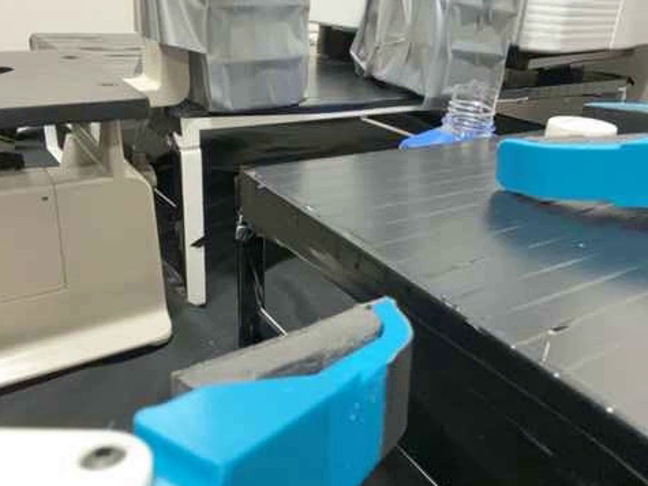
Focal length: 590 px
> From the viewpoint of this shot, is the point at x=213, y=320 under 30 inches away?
yes
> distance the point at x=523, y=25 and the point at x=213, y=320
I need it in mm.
378 millimeters
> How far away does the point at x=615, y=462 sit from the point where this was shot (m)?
0.156 meters
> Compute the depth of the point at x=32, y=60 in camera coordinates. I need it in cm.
42.9 centimeters
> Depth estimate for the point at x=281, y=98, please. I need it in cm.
44.5 centimeters
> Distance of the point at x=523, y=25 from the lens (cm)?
54.2 centimeters
